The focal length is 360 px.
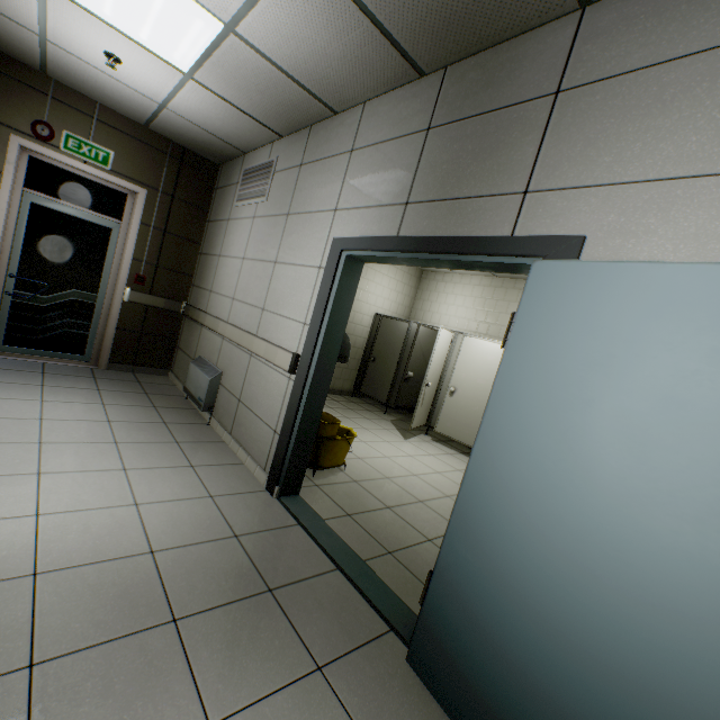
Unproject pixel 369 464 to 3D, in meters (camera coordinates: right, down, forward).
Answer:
(0.12, 1.26, 4.36)

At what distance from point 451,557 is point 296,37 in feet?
10.8

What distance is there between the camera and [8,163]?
4.01 meters

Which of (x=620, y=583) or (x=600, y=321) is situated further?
(x=600, y=321)

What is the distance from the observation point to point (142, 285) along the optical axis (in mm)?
5094

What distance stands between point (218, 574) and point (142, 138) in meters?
5.32

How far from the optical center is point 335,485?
11.6ft

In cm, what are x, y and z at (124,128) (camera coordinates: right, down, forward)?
(-300, -294, 458)

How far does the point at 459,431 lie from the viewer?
237 inches

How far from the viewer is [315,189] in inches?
129

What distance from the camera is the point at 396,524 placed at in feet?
10.2

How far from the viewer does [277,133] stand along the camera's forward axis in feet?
12.7

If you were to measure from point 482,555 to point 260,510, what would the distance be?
1.78m

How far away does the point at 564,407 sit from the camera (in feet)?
4.64

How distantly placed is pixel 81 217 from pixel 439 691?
19.6ft

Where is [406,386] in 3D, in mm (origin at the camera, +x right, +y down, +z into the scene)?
(983, 557, 7582)

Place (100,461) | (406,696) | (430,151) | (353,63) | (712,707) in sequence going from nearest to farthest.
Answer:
1. (712,707)
2. (406,696)
3. (430,151)
4. (353,63)
5. (100,461)

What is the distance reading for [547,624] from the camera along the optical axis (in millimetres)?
1331

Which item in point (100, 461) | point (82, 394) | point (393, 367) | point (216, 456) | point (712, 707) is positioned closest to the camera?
point (712, 707)

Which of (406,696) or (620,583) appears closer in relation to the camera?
(620,583)

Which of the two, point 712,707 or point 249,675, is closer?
point 712,707

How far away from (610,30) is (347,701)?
3171 mm

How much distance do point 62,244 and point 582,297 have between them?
5.79 metres
